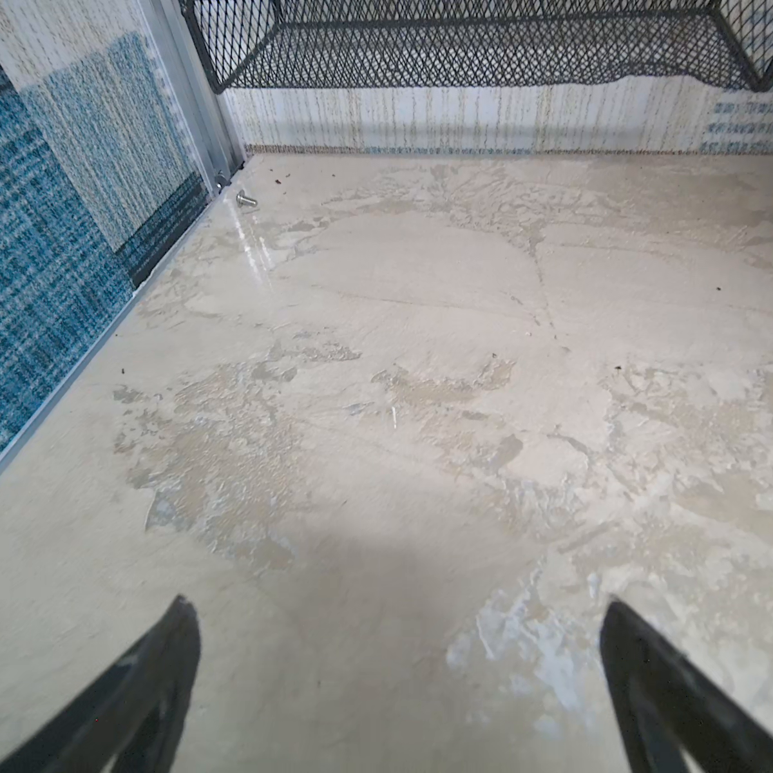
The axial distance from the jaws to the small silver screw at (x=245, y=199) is 32 cm.
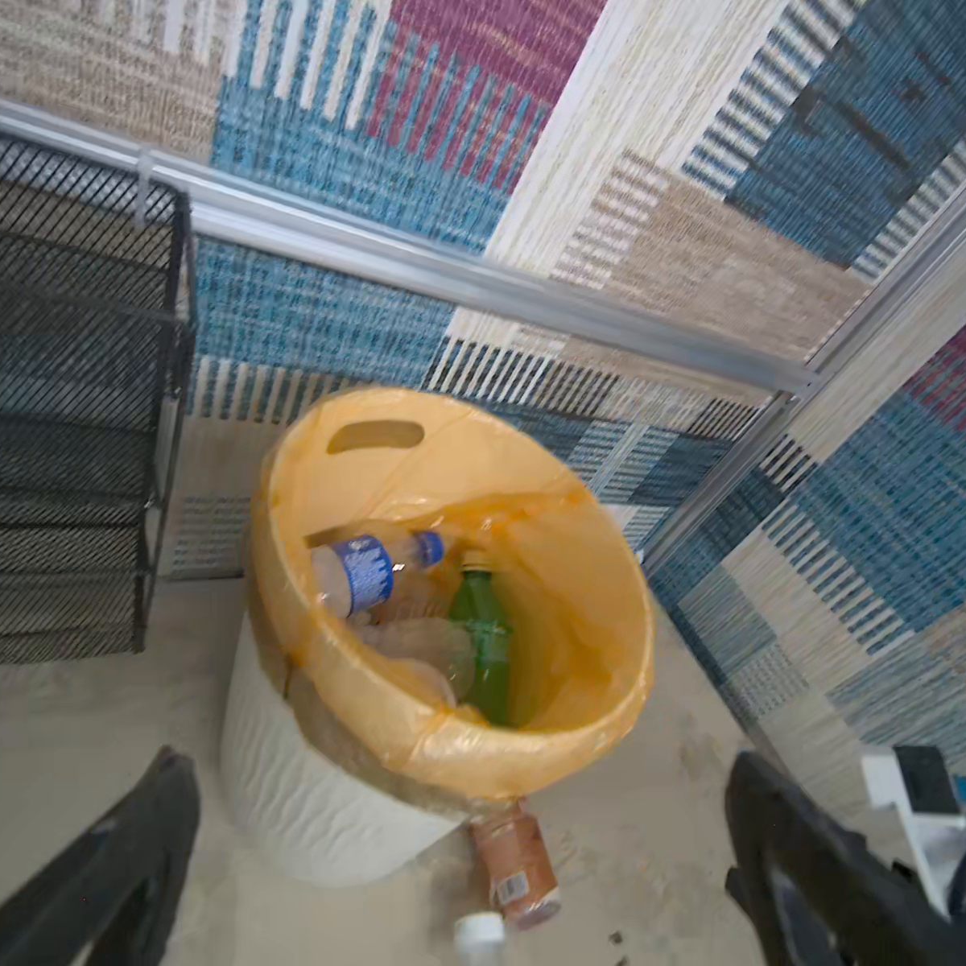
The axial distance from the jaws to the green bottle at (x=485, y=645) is 25 cm.
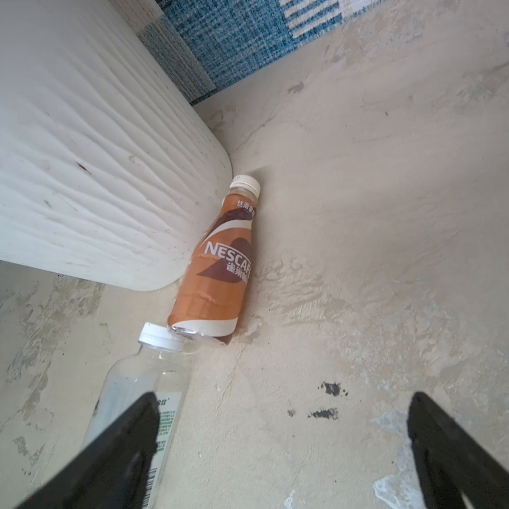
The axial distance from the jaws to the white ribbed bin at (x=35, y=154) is 13 cm.
